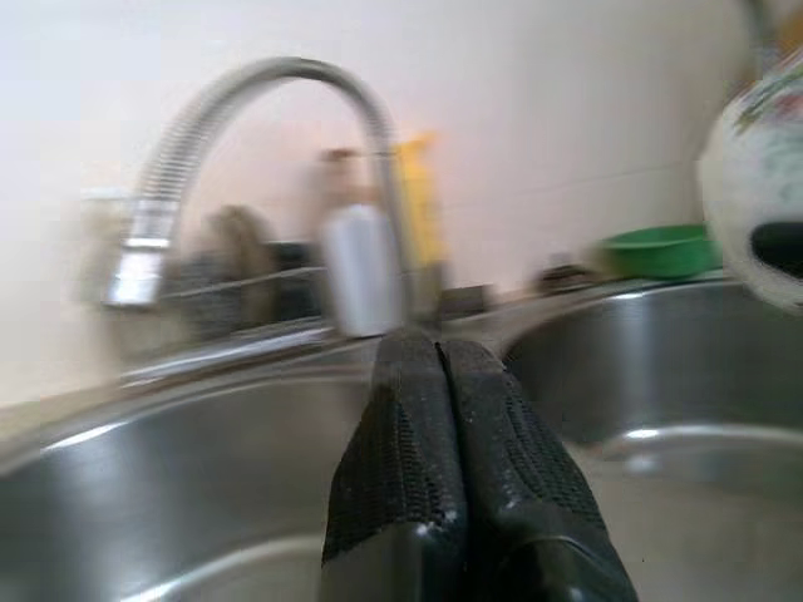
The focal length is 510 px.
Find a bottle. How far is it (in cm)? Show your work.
Pixel: (360, 262)
Opposite edges: (338, 151), (376, 334)
Size in the image = √((376 − 338)² + (334 − 151)²) = 187 px
Physical size ≈ 18.2 cm
Distance = focal length × physical size ÷ size in the image = 510 × 18.2 ÷ 187 = 49.6 cm
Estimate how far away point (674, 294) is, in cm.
53.9
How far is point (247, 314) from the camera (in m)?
0.483
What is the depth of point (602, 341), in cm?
53.1
